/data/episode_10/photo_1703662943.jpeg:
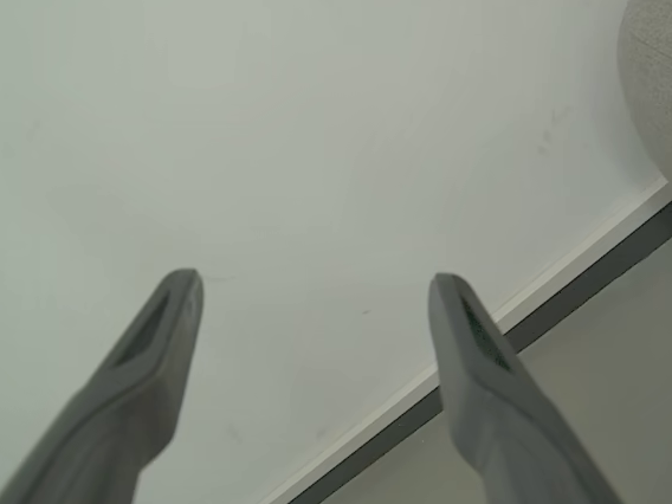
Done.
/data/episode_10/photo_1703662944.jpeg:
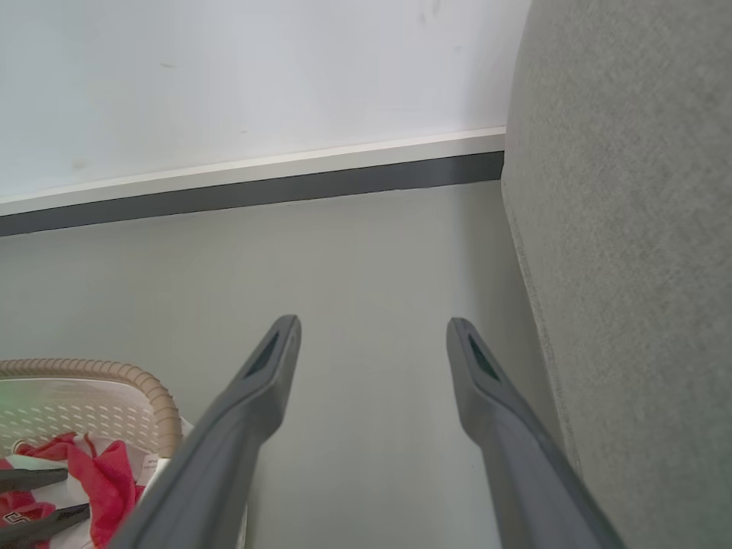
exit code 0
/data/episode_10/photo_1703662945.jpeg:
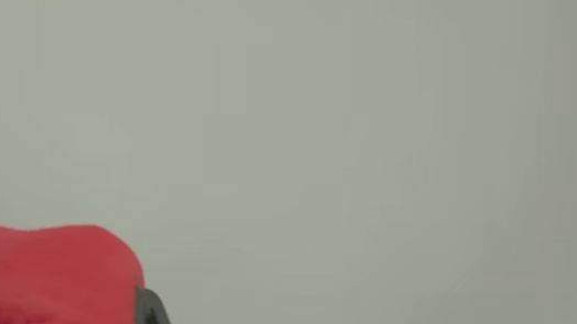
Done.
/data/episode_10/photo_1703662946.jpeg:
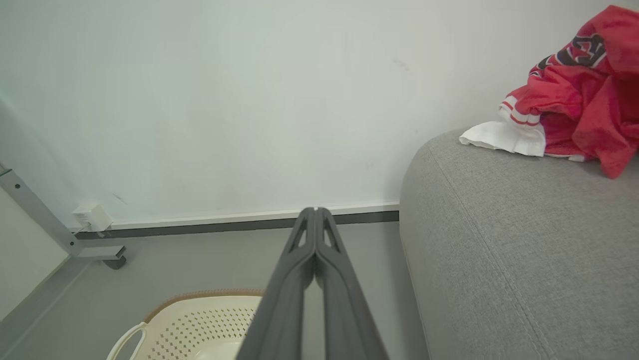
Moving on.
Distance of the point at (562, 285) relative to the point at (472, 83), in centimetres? 46.2 cm
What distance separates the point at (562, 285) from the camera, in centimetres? 18.0 cm
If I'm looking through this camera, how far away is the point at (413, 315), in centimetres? 50.7 cm
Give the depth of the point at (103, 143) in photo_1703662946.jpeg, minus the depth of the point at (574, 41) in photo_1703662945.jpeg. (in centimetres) 18.1 cm
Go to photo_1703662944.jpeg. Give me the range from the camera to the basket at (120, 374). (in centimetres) 21.1 cm
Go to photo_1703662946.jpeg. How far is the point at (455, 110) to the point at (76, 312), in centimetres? 114.6 cm
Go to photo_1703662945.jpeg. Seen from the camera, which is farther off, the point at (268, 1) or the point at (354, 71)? the point at (354, 71)
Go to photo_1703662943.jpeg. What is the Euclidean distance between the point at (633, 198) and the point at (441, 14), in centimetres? 29.9 cm
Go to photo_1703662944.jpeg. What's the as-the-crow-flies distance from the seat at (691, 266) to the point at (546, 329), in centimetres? 11.4 cm
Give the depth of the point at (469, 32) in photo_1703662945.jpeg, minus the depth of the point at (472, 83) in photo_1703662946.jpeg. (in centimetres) -7.7 cm
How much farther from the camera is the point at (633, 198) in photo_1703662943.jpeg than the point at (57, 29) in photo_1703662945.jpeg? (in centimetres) 36.1 cm
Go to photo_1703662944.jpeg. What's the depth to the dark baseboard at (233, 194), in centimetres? 52.0 cm
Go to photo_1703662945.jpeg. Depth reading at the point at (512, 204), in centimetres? 56.2 cm
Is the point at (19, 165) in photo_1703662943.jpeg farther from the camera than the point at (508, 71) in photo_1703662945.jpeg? yes
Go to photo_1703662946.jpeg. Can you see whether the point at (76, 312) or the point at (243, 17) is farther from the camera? the point at (76, 312)
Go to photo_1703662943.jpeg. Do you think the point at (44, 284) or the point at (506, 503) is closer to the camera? the point at (506, 503)
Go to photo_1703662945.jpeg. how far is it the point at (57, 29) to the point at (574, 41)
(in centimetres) 39.2 cm
